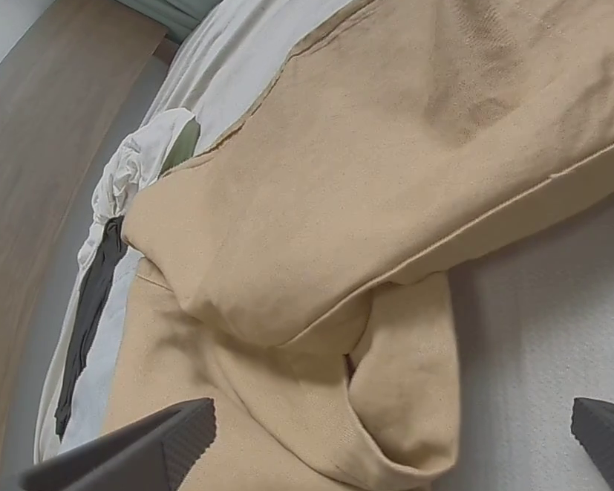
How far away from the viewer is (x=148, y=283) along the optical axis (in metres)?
0.25

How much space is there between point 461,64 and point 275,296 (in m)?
0.12

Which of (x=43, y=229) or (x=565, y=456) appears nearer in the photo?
(x=565, y=456)

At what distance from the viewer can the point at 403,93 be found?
0.19 m

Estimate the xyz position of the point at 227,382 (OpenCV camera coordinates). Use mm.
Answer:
(-35, 58, 162)

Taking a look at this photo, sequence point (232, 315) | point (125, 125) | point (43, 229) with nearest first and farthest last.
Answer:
point (232, 315), point (43, 229), point (125, 125)

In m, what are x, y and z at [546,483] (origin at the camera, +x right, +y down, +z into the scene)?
(0.063, 0.069, 0.085)

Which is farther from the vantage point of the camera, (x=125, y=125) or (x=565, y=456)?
(x=125, y=125)

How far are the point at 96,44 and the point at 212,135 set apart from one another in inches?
39.73

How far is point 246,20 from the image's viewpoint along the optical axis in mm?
561

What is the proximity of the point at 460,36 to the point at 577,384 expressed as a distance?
0.495 feet

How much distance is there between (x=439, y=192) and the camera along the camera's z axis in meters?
0.10

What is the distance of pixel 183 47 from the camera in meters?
1.21

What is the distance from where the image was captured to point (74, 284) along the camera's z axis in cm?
94.7

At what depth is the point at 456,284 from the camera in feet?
0.44

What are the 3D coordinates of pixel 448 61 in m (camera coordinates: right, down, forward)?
(0.062, -0.085, 0.156)

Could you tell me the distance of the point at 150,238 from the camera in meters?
0.27

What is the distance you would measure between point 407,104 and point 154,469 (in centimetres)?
17.9

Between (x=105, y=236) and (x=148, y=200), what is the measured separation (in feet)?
1.02

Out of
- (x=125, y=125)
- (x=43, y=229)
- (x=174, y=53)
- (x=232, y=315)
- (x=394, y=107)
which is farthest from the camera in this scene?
(x=174, y=53)

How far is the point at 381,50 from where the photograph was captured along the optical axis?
0.732 feet

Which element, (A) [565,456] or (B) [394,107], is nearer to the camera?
(A) [565,456]

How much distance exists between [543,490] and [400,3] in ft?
0.90
